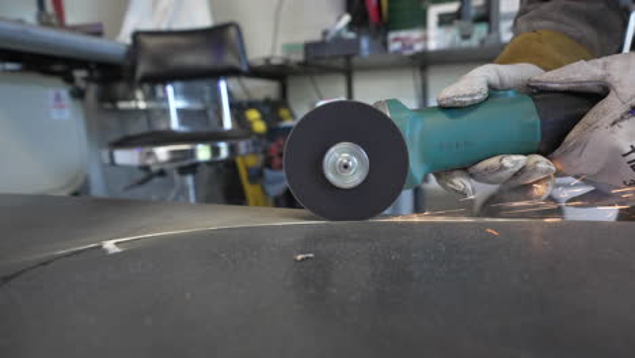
the black grinding disc depth: 45 cm
the blurred shelf at (376, 63) camera range: 135 cm
measured depth of the angle grinder: 48 cm
distance from camera to the spot at (7, 30): 85 cm
